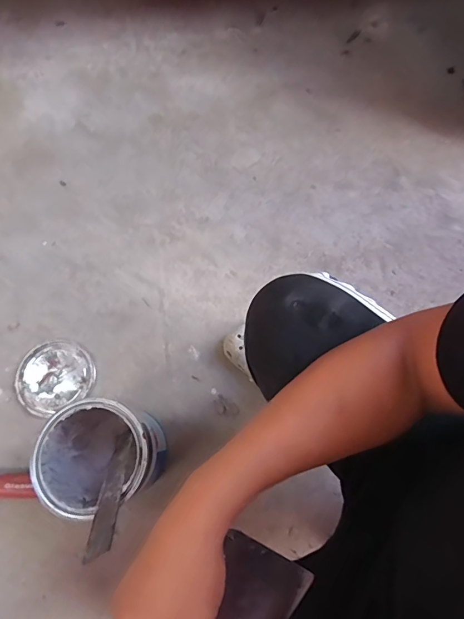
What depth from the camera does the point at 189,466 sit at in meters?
0.76

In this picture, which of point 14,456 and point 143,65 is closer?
point 14,456

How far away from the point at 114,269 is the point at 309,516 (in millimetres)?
635

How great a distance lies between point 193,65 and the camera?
3.379ft

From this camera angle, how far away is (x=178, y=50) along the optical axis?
1043 mm

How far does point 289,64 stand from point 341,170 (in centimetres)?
34.5

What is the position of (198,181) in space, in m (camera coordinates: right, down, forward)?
(-0.079, -0.307, 0.945)

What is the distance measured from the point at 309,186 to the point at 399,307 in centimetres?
35.3

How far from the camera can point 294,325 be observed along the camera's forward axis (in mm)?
373

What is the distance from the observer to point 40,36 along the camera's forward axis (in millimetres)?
1058

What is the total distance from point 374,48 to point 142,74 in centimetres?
62.6

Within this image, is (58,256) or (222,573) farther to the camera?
(58,256)

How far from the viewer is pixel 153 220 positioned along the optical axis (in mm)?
912

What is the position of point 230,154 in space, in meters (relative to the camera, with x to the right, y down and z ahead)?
(-0.003, -0.378, 0.965)

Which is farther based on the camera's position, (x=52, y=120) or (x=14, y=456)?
(x=52, y=120)

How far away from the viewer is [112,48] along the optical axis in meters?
1.07

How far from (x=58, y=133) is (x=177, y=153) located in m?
0.30

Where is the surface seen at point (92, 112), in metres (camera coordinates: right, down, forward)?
(-0.349, -0.492, 0.988)

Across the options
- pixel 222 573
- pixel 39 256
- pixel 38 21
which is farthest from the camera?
pixel 38 21

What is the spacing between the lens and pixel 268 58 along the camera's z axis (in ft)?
3.45

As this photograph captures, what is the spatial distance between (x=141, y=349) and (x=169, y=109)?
61.1cm

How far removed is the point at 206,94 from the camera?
1.01 meters

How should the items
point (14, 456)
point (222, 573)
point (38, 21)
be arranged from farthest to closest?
point (38, 21) > point (14, 456) > point (222, 573)
